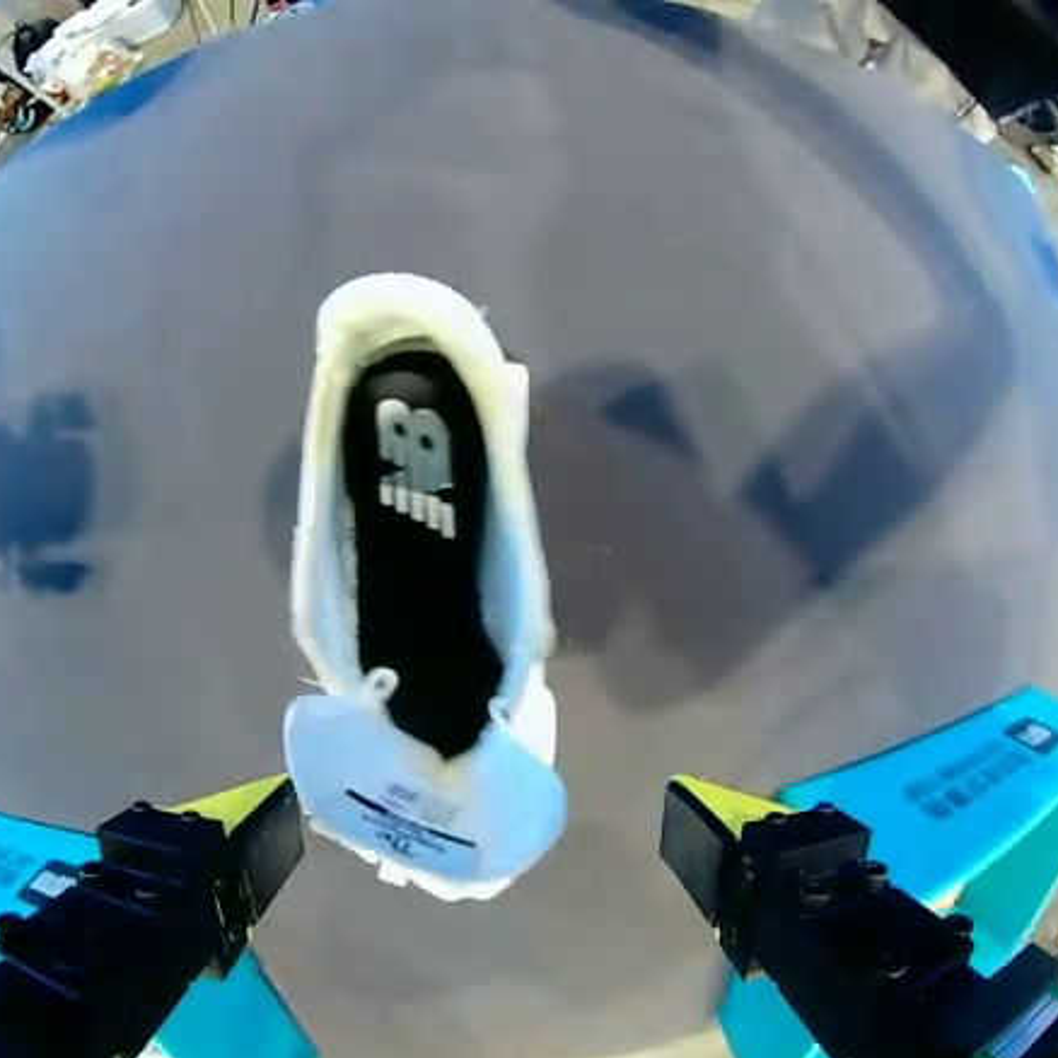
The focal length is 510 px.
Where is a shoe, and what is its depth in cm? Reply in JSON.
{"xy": [411, 578], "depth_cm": 21.5}
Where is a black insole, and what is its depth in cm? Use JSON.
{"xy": [411, 445], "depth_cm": 20.3}
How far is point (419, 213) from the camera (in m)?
0.22
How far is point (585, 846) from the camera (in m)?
0.29
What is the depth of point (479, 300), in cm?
23.2
